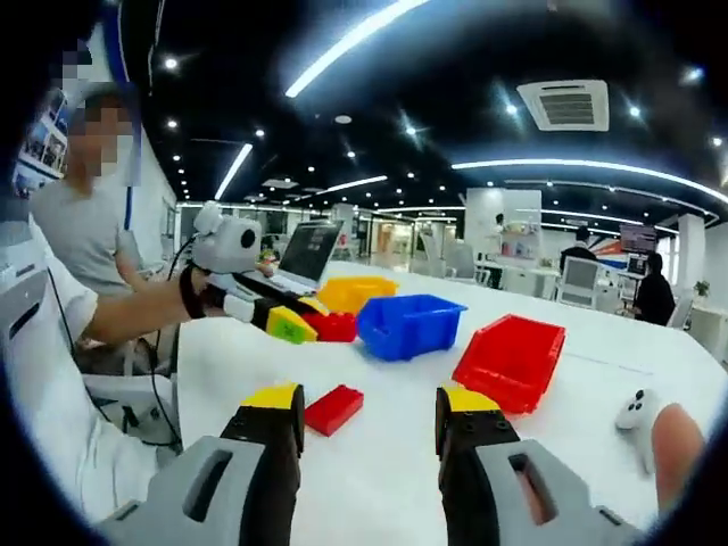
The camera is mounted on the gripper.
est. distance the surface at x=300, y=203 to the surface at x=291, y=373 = 572.0 centimetres.
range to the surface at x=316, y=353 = 36.2 centimetres.
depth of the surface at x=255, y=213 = 526.7 centimetres.
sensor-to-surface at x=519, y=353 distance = 32.0 centimetres.
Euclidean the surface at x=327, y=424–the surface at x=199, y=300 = 20.3 centimetres.
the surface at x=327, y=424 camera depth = 18.6 centimetres.
